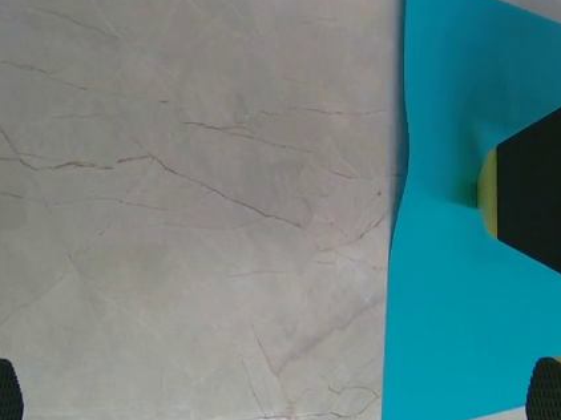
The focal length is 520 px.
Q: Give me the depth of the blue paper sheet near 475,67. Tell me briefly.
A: The camera sees the blue paper sheet near 475,67 at a depth of 232mm.
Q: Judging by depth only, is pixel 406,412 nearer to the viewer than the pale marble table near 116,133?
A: No.
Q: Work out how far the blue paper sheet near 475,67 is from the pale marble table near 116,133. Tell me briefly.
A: Straight-line distance, the blue paper sheet near 475,67 to the pale marble table near 116,133: 163mm.
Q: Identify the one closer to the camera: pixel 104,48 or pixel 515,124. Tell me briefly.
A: Measured from the camera, the closer of pixel 104,48 and pixel 515,124 is pixel 104,48.
